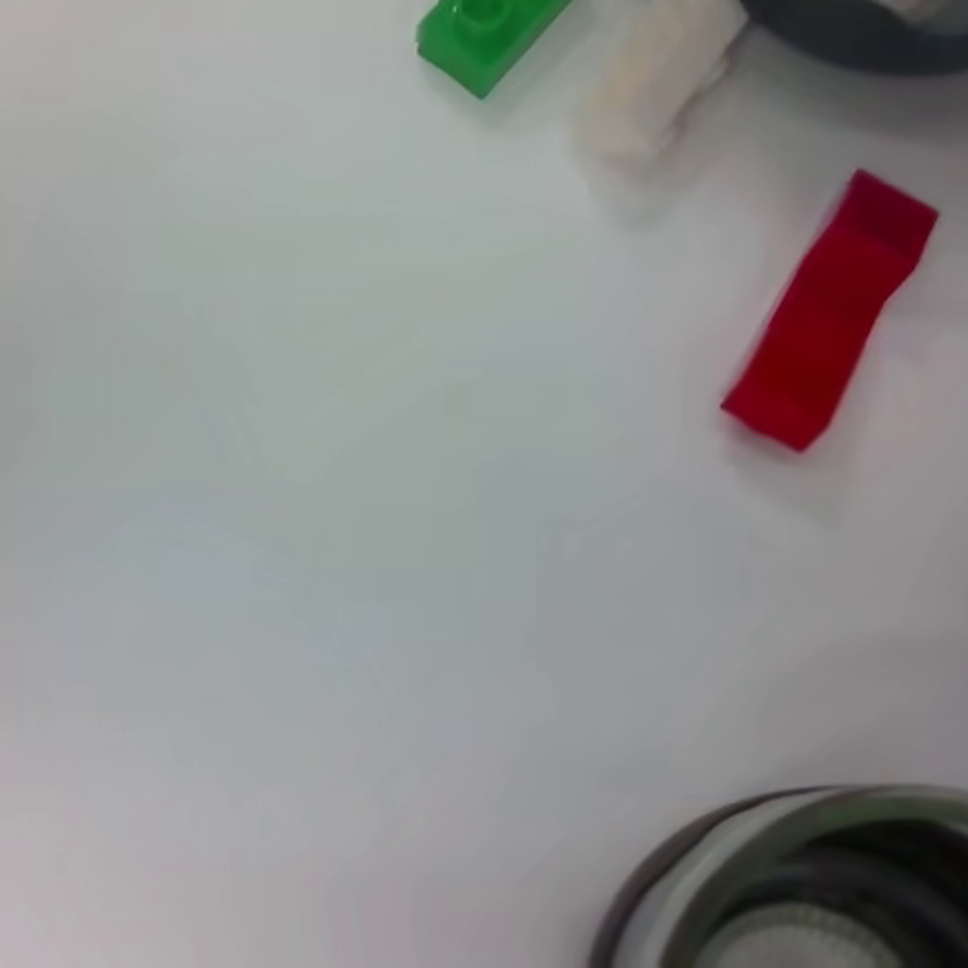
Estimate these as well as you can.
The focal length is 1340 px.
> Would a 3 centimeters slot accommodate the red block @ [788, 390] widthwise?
Yes.
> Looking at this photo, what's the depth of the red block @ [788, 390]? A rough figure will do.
9 inches.
